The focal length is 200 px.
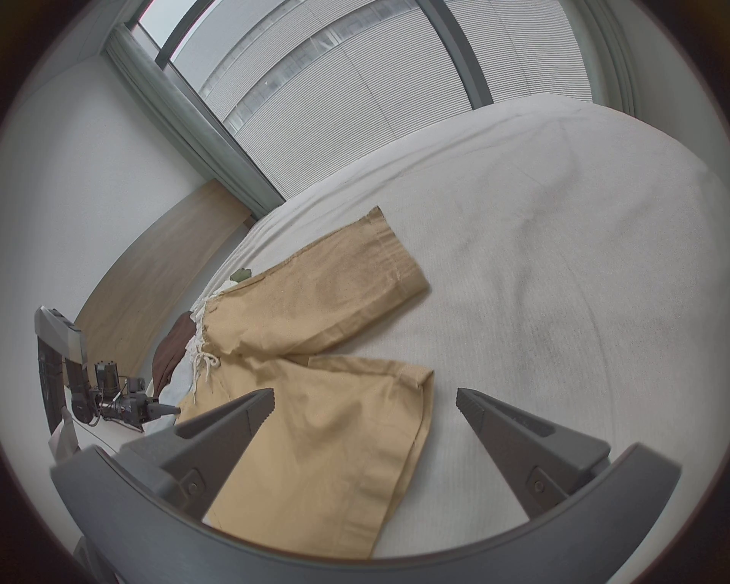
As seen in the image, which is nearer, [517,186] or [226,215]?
[517,186]

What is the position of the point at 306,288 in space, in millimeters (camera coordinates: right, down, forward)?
(-84, -7, 284)

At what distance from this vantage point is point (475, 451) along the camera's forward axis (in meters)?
0.082

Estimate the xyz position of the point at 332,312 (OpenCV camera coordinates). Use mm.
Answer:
(-34, 21, 212)

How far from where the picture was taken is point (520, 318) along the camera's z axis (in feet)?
0.368

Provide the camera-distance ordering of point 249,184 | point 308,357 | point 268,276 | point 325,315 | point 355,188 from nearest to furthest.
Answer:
point 308,357 → point 325,315 → point 268,276 → point 355,188 → point 249,184

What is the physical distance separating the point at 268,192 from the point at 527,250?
4.747 feet

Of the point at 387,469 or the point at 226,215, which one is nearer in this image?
the point at 387,469

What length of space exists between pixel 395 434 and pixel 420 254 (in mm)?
171

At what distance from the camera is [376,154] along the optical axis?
28.63 inches

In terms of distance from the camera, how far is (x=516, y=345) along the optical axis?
104mm

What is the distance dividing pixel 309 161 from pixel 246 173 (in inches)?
16.88

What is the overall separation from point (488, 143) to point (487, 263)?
1.194ft

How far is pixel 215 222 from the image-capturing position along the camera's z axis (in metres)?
1.035

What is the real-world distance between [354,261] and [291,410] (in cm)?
18.8

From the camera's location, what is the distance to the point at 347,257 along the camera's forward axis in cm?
27.6

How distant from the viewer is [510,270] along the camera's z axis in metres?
0.137

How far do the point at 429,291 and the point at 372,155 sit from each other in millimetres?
877

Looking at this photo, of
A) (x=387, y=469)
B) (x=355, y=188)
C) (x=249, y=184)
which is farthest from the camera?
(x=249, y=184)

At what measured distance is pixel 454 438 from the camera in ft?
0.306

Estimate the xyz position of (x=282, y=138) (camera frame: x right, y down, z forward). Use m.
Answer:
(-0.500, -0.948, 0.970)

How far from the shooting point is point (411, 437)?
0.095 meters

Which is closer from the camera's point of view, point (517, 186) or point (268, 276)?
point (517, 186)
